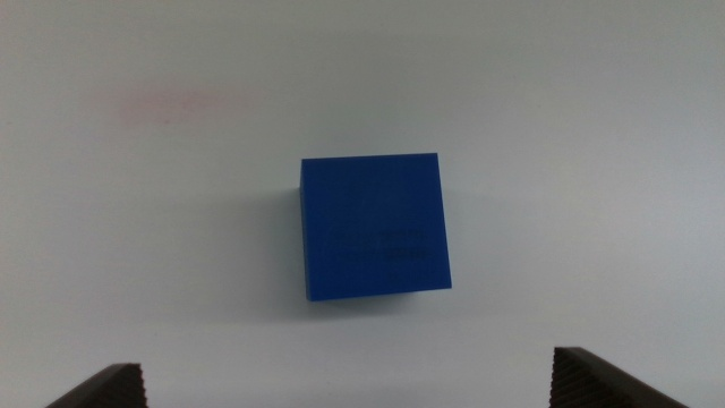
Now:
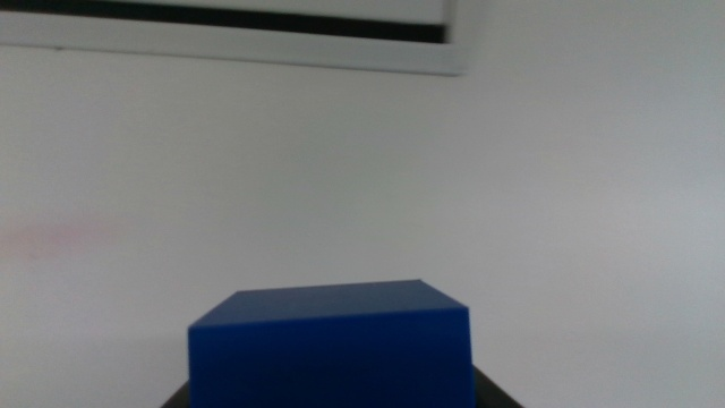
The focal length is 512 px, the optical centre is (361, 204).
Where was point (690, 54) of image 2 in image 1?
out of view
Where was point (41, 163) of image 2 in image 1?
[129, 48]
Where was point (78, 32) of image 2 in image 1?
out of view
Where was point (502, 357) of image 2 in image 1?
[579, 236]
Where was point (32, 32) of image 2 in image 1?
out of view
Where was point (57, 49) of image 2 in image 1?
out of view
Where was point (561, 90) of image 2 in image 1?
out of view
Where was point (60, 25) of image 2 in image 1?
out of view
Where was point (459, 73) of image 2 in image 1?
out of view
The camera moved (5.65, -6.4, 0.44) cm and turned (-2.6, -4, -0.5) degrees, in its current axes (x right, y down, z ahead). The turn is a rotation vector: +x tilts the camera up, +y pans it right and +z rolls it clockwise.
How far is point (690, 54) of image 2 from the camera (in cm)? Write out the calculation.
Same point in image 1: out of view, so can't triangulate
Estimated depth ≈ 25.4 cm
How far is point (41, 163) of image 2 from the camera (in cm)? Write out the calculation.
Same point in image 1: (129, 48)
Lens distortion: small
Without the rotation = (129, 48) rotated by (2.6, 4, 0.5) degrees = (169, 25)
Shift in y = 25 − 163 = -138 px
Pixels from centre = 25 − 204 = -179 px
Depth = (focal length × move down − pixels from centre × move ahead) ÷ shift = (512 × (-6.4) − (-179) × 0.44) ÷ (-138) = (-3276.8 − (-78.76)) ÷ (-138) = -3198.04 ÷ (-138) = 23.2 cm
